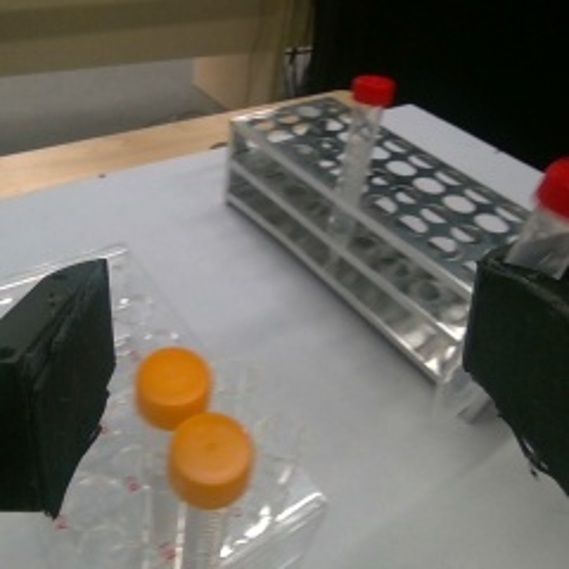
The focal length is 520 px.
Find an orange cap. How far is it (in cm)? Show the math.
Pixel: (209, 456)
Endpoints: (211, 413), (211, 508)
Size in pixels = 508 − 413 = 95 px
Physical size ≈ 2.2 cm
Distance from the camera = focal length × physical size / size in pixels = 520 × 2.2 / 95 = 12.0 cm
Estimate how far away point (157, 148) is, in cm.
52.1
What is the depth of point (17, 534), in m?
0.216
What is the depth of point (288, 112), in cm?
38.8
